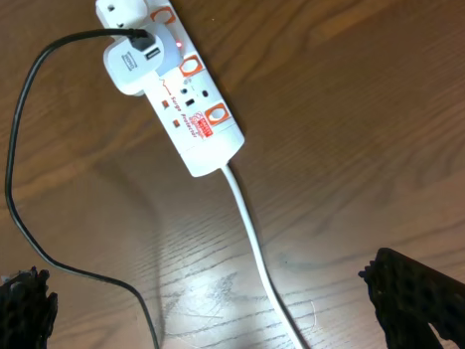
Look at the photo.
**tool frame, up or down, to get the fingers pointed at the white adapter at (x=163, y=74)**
You'd move up.

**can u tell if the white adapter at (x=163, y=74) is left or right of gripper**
Left for the white adapter at (x=163, y=74).

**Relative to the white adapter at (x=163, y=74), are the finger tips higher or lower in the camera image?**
In the camera image, the finger tips appear lower than the white adapter at (x=163, y=74).

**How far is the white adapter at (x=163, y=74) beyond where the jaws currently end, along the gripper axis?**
Still 25.4 centimeters.

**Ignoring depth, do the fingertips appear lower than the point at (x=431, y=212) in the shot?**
Yes.

